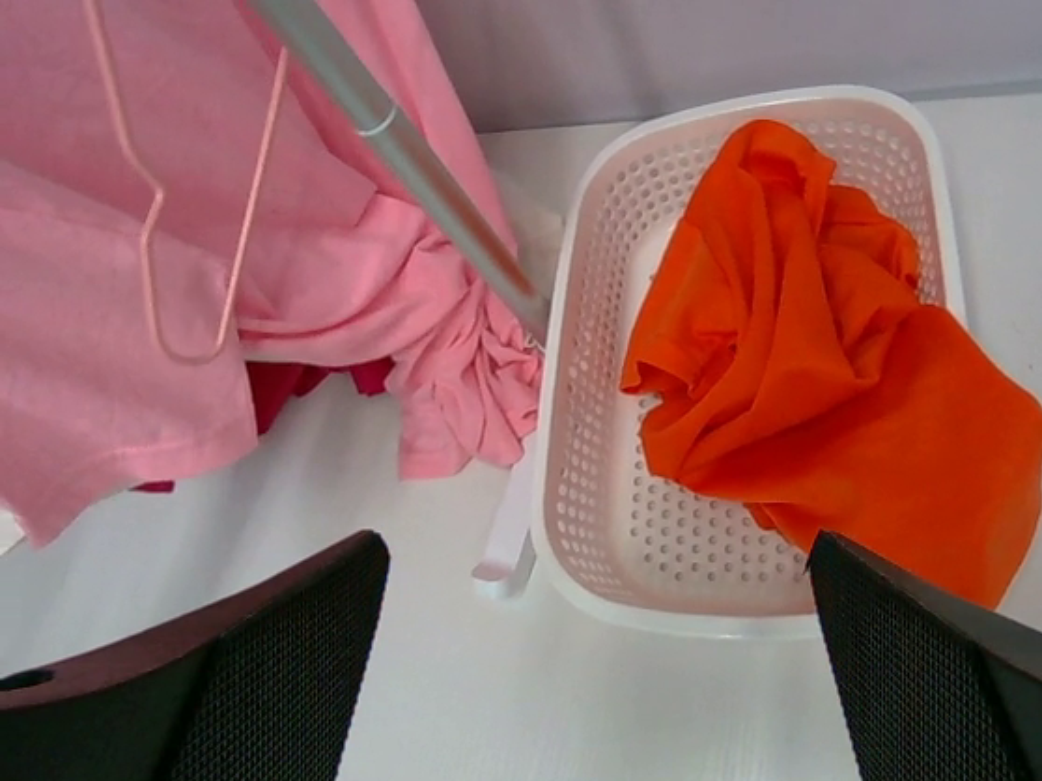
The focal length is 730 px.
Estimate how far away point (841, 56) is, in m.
0.561
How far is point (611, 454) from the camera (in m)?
0.511
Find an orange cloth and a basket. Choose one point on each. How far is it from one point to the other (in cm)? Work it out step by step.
Orange cloth: at (831, 402), depth ≈ 39.4 cm
Basket: at (648, 555), depth ≈ 48.0 cm
Gap across the image ≈ 13.3 cm
Depth gap = 48.0 − 39.4 = 8.6 cm
Total distance = √(gap across the image² + depth gap²) = √(13.3² + 8.6²) = 15.8 cm
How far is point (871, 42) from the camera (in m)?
0.544
